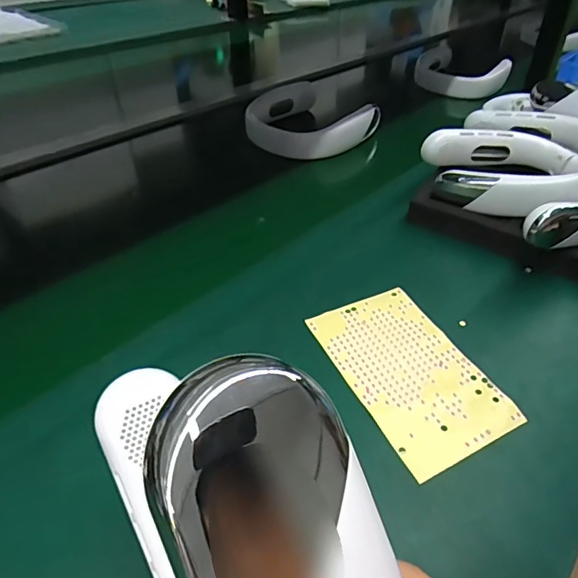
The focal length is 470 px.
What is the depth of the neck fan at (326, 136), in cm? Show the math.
Endpoints: (249, 104), (362, 142)
Physical span: about 20.4 cm
Apparent span = sqrt((362 - 249)^2 + (142 - 104)^2) = 119 px
Depth = focal length * physical span / apparent span = 470 * 20.4 / 119 = 80.6 cm
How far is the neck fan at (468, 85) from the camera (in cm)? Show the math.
Endpoints: (416, 62), (504, 84)
Physical span: about 20.2 cm
Apparent span = sqrt((504 - 416)^2 + (84 - 62)^2) = 91 px
Depth = focal length * physical span / apparent span = 470 * 20.2 / 91 = 104.3 cm
